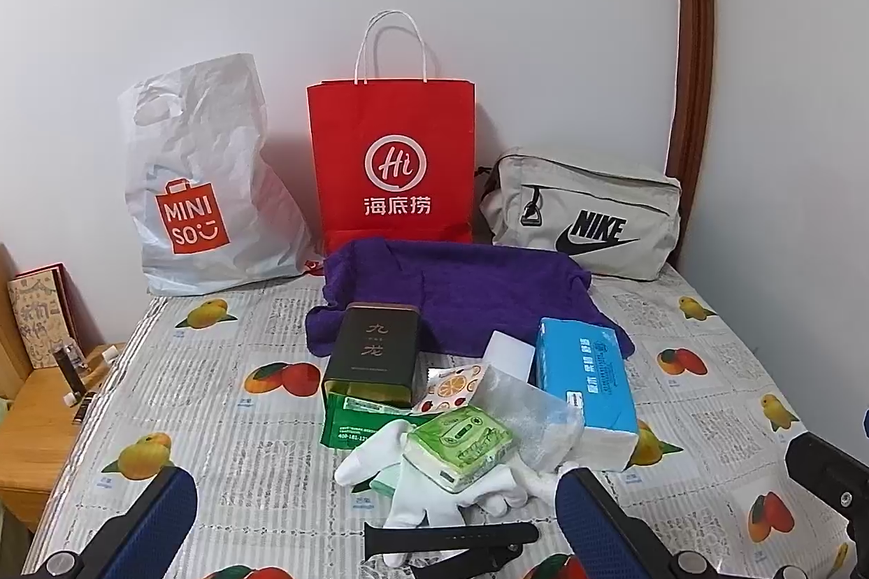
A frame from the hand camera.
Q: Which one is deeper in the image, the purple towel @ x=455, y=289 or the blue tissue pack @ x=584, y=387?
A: the purple towel
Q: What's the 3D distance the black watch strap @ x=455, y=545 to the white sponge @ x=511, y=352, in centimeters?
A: 21.4 centimeters
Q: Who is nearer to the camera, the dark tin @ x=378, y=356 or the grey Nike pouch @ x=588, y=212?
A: the dark tin
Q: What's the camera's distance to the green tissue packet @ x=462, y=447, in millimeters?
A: 304 millimeters
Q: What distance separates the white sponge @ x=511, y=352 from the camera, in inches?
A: 16.9 inches
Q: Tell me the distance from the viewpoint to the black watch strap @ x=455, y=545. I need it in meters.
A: 0.288 meters
